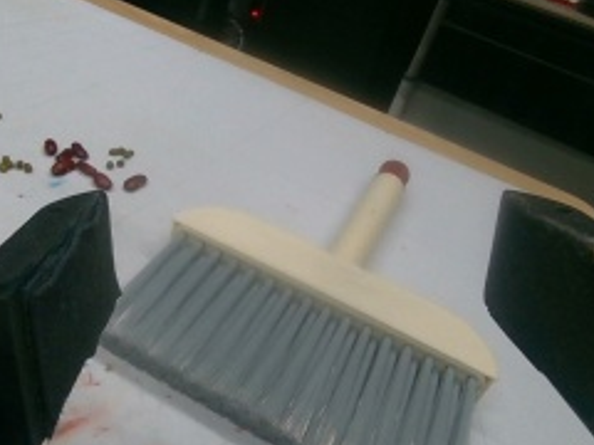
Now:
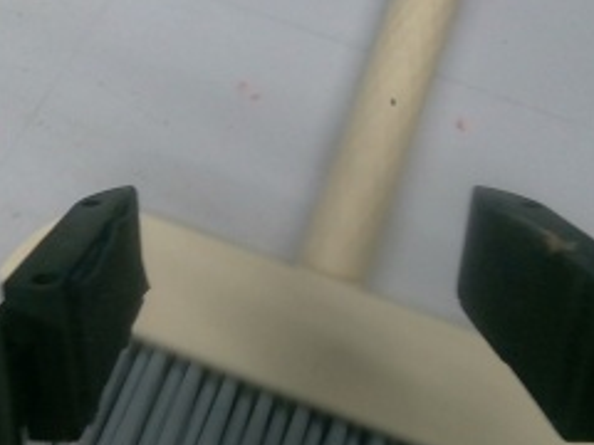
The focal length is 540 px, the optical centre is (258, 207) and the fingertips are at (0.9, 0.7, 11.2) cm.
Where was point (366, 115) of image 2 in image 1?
[358, 217]
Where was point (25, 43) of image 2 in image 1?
[173, 159]
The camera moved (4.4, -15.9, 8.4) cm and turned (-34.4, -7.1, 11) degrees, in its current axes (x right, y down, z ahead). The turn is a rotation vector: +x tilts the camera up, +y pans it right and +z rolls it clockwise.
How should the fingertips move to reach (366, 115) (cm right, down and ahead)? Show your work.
In image 1: (358, 217)
Lens distortion: small
Without the rotation = (358, 217) rotated by (34.4, 7.1, -11) degrees = (424, -188)
Parallax in y = -188 − 115 = -303 px
Pixels from centre = -188 − 207 = -395 px
Depth = (focal length × move down − pixels from centre × move ahead) ÷ parallax = (540 × (-15.9) − (-395) × 8.4) ÷ (-303) = (-8586 − (-3318)) ÷ (-303) = -5268 ÷ (-303) = 17.4 cm
Right of the camera = (x − centre x) × depth ÷ focal length = (366 − 258) × 17.4 ÷ 540 = 3.5 cm
Down from the camera = (y − centre y) × depth ÷ focal length = (115 − 207) × 17.4 ÷ 540 = -3.0 cm
Offset = (right, down, depth) − fingertips = (3.5, -3.0, 17.4) − (0.9, 0.7, 11.2) = (2.6, -3.7, 6.2) cm
Would closing now pinch that exact spot? no
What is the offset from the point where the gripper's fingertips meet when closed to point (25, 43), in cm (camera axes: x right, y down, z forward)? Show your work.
In image 1: (173, 159)
Lens distortion: small
Without the rotation = (173, 159) rotated by (34.4, 7.1, -11) degrees = (182, -214)
Parallax in y = -214 − 43 = -257 px
Pixels from centre = -214 − 207 = -421 px
Depth = (focal length × move down − pixels from centre × move ahead) ÷ parallax = (540 × (-15.9) − (-421) × 8.4) ÷ (-257) = (-8586 − (-3536.4)) ÷ (-257) = -5049.6 ÷ (-257) = 19.6 cm
Right of the camera = (x − centre x) × depth ÷ focal length = (25 − 258) × 19.6 ÷ 540 = -8.5 cm
Down from the camera = (y − centre y) × depth ÷ focal length = (43 − 207) × 19.6 ÷ 540 = -6.0 cm
Offset = (right, down, depth) − fingertips = (-8.5, -6.0, 19.6) − (0.9, 0.7, 11.2) = (-9.4, -6.7, 8.4) cm
Would closing now pinch that exact spot? no
